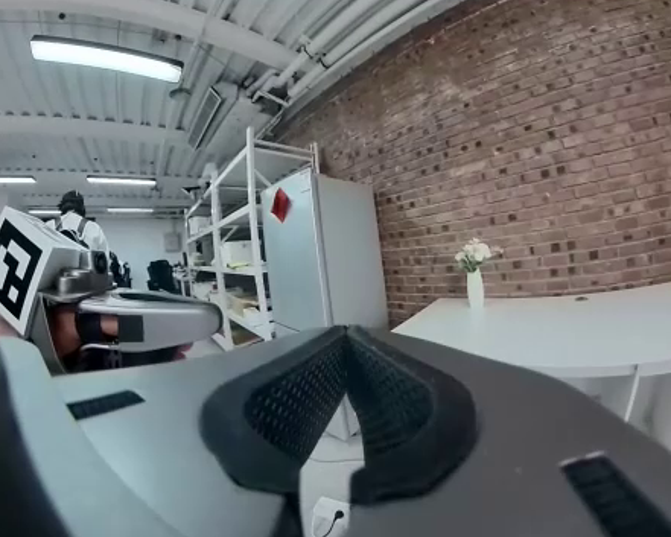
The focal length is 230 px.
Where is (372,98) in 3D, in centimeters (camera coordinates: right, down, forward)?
(25.7, -122.0, 137.4)

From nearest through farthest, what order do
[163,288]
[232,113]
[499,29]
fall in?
1. [499,29]
2. [232,113]
3. [163,288]

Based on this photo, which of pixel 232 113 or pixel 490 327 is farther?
pixel 232 113

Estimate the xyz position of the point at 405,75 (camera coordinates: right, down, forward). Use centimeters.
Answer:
(45.9, -125.7, 115.3)

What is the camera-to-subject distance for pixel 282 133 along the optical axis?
7.484ft

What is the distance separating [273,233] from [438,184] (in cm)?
101.0

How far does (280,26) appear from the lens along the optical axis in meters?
1.23

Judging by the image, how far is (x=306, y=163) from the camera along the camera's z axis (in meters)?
1.85

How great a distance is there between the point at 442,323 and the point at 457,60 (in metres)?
1.45

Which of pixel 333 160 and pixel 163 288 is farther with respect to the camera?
pixel 163 288

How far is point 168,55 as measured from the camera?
126.5cm

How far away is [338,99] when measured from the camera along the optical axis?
1.61 meters

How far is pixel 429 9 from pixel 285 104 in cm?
148.5

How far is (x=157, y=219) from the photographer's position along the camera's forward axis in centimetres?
527.2

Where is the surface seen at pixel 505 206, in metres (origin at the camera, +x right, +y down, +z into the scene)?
(0.842, -0.275, 0.949)

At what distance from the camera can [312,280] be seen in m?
1.15

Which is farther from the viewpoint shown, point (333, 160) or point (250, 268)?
point (333, 160)

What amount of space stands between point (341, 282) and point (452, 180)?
2.702ft

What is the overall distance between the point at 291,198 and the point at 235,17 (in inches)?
63.99

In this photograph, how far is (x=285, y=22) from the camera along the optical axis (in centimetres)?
118.5

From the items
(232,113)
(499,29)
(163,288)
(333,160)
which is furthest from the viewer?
(163,288)

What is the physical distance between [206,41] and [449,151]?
1.91 metres

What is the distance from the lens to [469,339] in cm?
74.0
